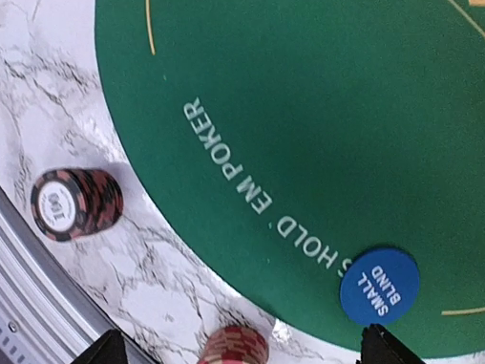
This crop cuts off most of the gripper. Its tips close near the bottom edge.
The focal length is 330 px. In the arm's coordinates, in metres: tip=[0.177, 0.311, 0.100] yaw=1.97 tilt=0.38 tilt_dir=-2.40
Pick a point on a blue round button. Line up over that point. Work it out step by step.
Blue round button: pixel (379, 286)
Going straight down, the gripper lands at: (264, 260)
Gap right in the picture ≈ 0.066 m
Gap up in the picture ≈ -0.015 m
Picture right, in the arm's axes = (cos(yaw), sin(yaw)) = (cos(1.97), sin(1.97)) = (-0.389, 0.921)
Picture up, in the arm's axes = (-sin(yaw), cos(yaw)) = (-0.921, -0.389)
Move = gap right · picture right + gap up · picture up = 0.066 · (-0.389, 0.921) + (-0.015) · (-0.921, -0.389) = (-0.012, 0.067) m
Target = tip + move = (0.177, 0.311) + (-0.012, 0.067) = (0.165, 0.378) m
Length of the move = √((-0.012)² + 0.067²) = 0.068 m
Lined up before the move (within 0.02 m)? 0.068 ≥ 0.02, so no
